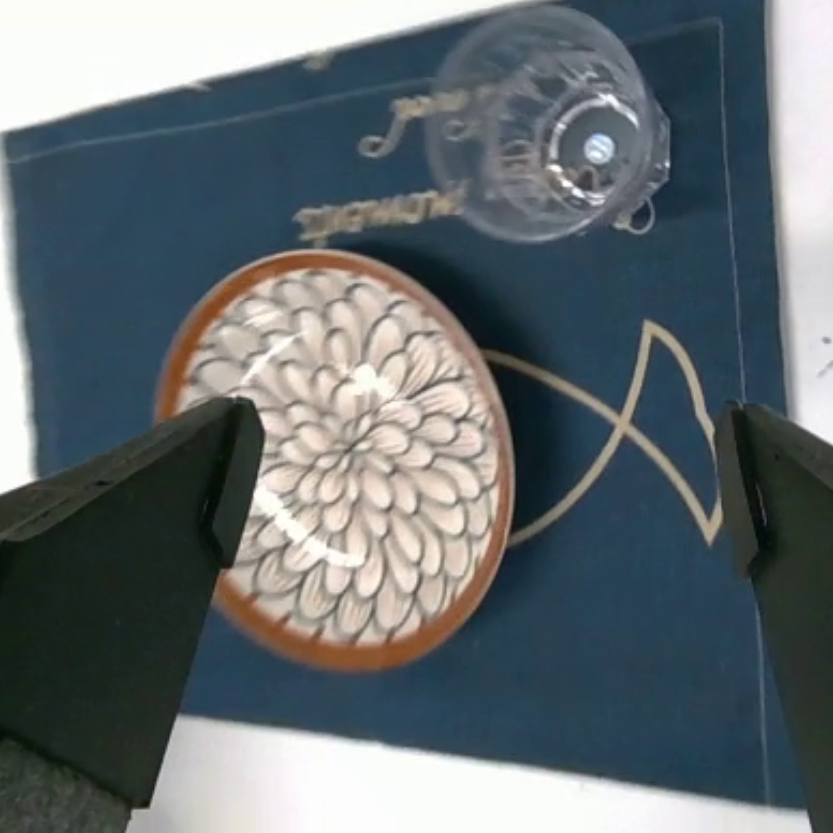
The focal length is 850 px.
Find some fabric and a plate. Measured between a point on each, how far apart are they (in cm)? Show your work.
Fabric: at (610, 655), depth ≈ 39.4 cm
Plate: at (381, 512), depth ≈ 42.9 cm
Offset across the image ≈ 12.8 cm
Depth offset = 42.9 - 39.4 = 3.5 cm
Distance = sqrt(offset across the image^2 + depth offset^2) = sqrt(12.8^2 + 3.5^2) = 13.3 cm
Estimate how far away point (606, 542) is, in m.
0.391
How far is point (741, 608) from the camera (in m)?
0.369
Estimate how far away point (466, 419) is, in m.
0.402
